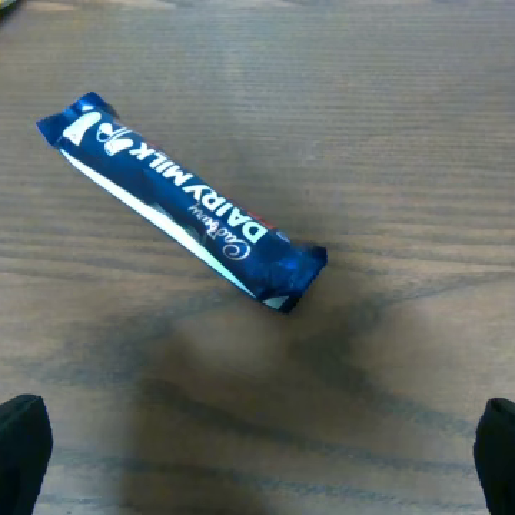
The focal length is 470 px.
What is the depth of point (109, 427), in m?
0.185
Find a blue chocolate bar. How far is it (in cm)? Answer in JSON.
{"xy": [273, 266], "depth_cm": 19.1}
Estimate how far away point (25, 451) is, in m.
0.093
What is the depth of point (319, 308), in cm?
20.6
